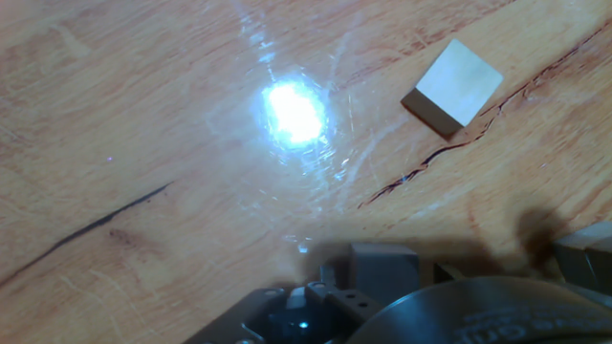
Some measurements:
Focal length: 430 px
Tell me if the dark crack at (459, 143) is nearer to the camera than 0.1 metres. True or false? Answer: false
Find the real distance, not the image one, between the bright glare at (293, 113) and the dark crack at (459, 143). Roughly is fine. Answer: 0.09 metres
If I drew a straight line from point (257, 180) to the dark scratch at (97, 225), how long would it be? Roughly is fine. Answer: 0.09 metres
Checking: how far is the bright glare at (293, 113) from my camera right now? Roughly is fine. Answer: 0.23 metres
Depth of point (286, 279) from the viewer? Roughly is fine. Answer: 0.23 metres
How far off is the dark scratch at (97, 225) from whoever took this picture? Roughly is fine. Answer: 0.23 metres
What's the depth to point (468, 65)? Roughly is fine. Answer: 0.20 metres
